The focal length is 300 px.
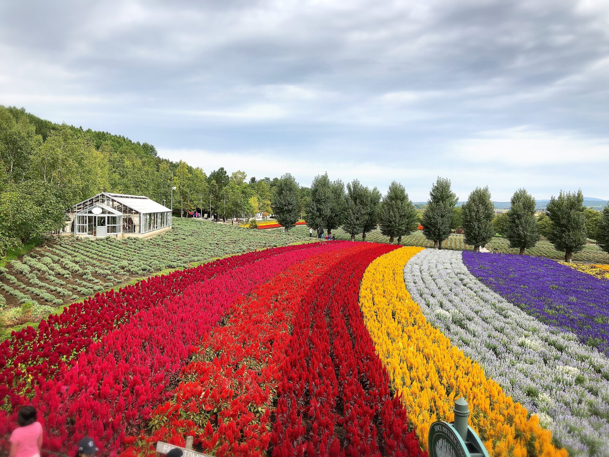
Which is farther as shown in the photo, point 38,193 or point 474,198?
point 474,198

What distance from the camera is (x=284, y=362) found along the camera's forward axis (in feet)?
19.9

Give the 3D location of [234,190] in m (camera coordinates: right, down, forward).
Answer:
(-14.60, -7.95, 62.50)

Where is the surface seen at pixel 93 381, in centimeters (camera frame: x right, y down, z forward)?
(-342, 247, 482)

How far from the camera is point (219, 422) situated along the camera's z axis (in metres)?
4.61

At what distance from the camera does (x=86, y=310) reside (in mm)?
8492

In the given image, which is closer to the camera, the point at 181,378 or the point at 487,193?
the point at 181,378

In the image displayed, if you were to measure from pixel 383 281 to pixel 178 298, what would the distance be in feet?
27.5

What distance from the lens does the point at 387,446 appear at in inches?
158

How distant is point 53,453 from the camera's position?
11.7ft

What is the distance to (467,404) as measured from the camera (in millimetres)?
2955

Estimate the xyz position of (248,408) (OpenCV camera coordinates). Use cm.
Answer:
(-94, 303, 502)

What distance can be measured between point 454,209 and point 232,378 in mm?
39412

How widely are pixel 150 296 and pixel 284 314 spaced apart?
4790 mm

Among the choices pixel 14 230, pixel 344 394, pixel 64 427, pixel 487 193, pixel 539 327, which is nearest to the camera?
pixel 64 427

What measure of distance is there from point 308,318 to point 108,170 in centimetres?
5904

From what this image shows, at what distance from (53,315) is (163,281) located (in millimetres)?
4139

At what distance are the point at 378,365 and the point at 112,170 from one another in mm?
65062

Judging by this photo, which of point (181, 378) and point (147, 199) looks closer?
point (181, 378)

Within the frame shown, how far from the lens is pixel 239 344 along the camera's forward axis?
6.77m

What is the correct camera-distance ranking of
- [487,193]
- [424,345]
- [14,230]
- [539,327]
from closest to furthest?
[424,345]
[539,327]
[14,230]
[487,193]

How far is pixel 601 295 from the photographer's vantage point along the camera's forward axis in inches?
485

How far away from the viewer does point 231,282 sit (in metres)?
11.8
